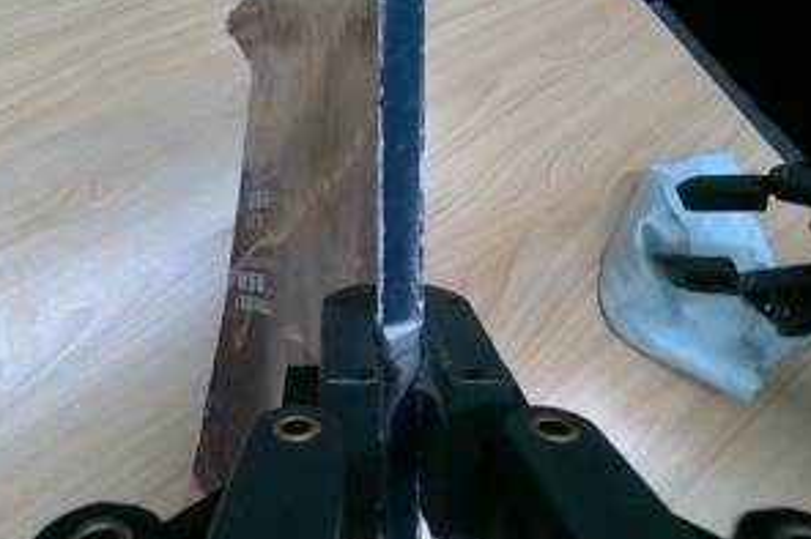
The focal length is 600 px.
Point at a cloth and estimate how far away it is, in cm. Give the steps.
Pixel: (700, 332)
Opposite edges: (644, 173), (736, 396)
Apparent size = sqrt((736 - 644)^2 + (396 - 173)^2) = 241 px
True size: about 14.8 cm
Depth = focal length * true size / apparent size = 600 * 14.8 / 241 = 36.8 cm
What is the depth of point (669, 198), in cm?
35.8
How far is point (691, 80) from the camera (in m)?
0.436
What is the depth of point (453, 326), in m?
0.092
